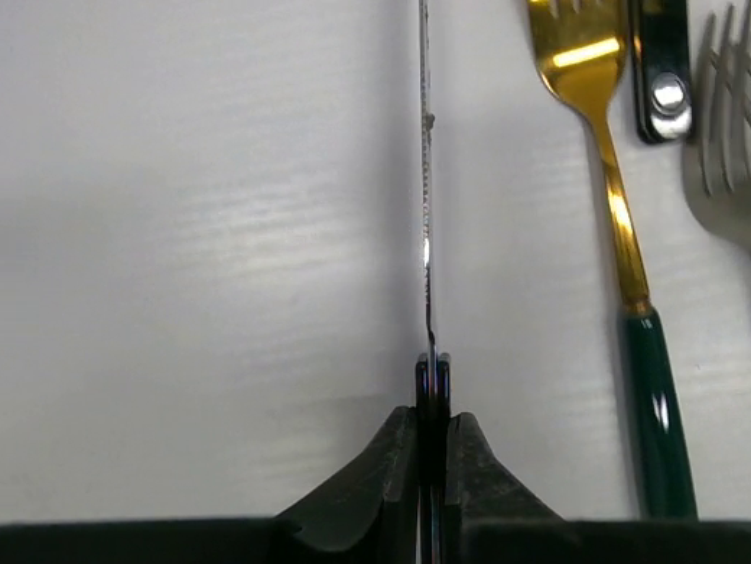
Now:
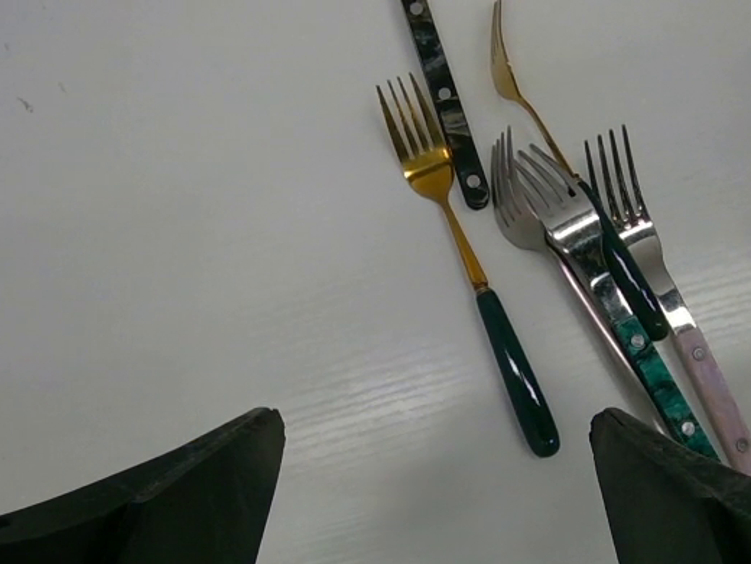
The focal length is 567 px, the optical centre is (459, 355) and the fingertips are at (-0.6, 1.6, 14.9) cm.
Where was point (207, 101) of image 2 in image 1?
out of view
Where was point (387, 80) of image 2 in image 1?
out of view
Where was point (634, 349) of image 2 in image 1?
out of view
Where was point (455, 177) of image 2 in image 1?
[627, 74]
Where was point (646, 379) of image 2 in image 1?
out of view
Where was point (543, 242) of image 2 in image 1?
out of view
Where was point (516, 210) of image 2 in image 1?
[738, 170]
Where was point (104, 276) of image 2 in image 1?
out of view
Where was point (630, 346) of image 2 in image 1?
out of view
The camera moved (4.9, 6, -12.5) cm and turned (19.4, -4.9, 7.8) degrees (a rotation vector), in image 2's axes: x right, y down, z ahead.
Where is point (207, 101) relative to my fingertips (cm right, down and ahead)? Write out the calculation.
In image 1: out of view, so can't triangulate
Estimated depth ≈ 27.8 cm
Right of the camera ≈ -12.5 cm
Down from the camera ≈ -12.6 cm
From the fingertips = (right, down, depth) − fingertips = (-12.5, -12.6, 27.8) − (-0.6, 1.6, 14.9) = (-11.9, -14.2, 12.9) cm
Between the fingers? no
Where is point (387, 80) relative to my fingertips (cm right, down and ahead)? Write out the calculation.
In image 1: out of view, so can't triangulate
Estimated depth ≈ 27.9 cm
Right of the camera = (x − centre x) × depth / focal length = (387 − 459) × 27.9 / 567 = -3.5 cm
Down from the camera = (y − centre y) × depth / focal length = (80 − 355) × 27.9 / 567 = -13.5 cm
From the fingertips = (right, down, depth) − fingertips = (-3.5, -13.5, 27.9) − (-0.6, 1.6, 14.9) = (-2.9, -15.1, 13.0) cm
Between the fingers? no
